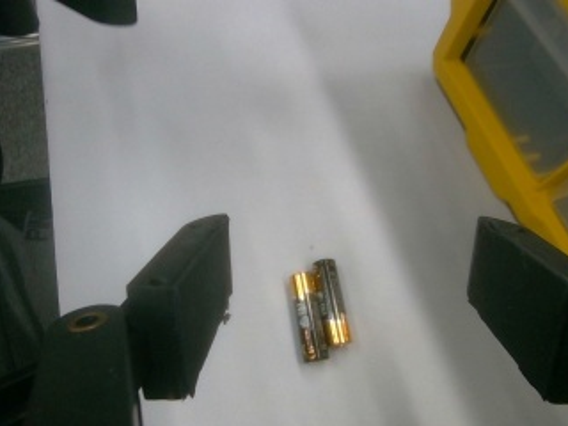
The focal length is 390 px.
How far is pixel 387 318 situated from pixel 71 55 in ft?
0.93

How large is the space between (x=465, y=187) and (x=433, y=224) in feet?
0.14

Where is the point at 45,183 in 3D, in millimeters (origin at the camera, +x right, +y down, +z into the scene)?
(-217, -27, 370)

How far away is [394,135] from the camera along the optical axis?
27.9 centimetres

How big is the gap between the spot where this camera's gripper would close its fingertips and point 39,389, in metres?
0.08

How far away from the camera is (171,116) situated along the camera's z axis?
0.894 ft

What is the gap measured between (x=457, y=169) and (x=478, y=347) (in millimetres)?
123

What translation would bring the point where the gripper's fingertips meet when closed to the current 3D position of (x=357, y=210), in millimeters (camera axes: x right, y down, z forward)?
(30, -8, 139)

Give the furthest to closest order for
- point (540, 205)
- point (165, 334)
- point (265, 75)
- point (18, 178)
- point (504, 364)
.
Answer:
point (18, 178)
point (265, 75)
point (540, 205)
point (504, 364)
point (165, 334)

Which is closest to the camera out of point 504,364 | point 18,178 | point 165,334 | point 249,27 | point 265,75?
point 165,334

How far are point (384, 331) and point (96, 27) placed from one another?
0.30 m

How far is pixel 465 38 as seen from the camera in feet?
0.88

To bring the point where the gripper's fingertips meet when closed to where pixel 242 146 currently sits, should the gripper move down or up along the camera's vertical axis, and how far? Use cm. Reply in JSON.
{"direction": "up", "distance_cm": 5.2}

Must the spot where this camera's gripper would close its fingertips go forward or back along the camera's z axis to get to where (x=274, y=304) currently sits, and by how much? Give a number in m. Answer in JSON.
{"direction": "forward", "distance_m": 0.109}

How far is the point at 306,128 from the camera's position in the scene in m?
0.28

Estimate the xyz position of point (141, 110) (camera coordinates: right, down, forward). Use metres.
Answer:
(-0.097, -0.070, 0.273)

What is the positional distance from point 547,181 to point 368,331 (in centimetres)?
14.7

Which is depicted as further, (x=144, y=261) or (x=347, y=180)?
(x=347, y=180)

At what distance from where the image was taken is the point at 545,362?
69mm

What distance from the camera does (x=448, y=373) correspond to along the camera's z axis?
20.9cm

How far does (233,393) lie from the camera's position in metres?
0.20

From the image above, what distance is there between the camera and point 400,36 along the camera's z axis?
0.33 m

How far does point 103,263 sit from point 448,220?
8.44 inches

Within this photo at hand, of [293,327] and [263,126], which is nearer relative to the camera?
[293,327]

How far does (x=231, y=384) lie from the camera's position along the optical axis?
0.20 m

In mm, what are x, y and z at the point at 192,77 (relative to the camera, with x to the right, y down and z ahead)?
(-66, -100, 289)
